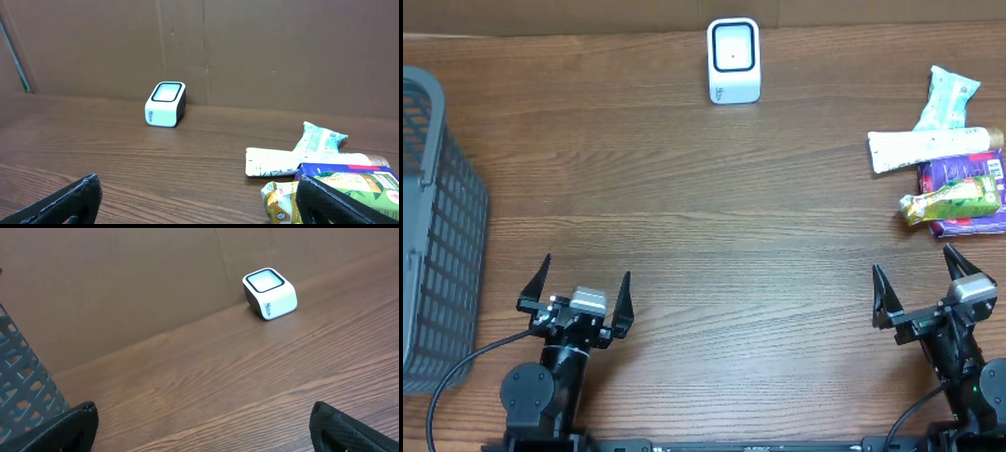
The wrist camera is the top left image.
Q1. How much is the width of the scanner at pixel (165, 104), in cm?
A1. roughly 11.3 cm

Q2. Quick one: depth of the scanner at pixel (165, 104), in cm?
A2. roughly 52.5 cm

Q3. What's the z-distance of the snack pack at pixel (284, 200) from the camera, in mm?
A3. roughly 218 mm

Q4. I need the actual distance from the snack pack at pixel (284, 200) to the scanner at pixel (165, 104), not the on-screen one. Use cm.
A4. roughly 37.1 cm

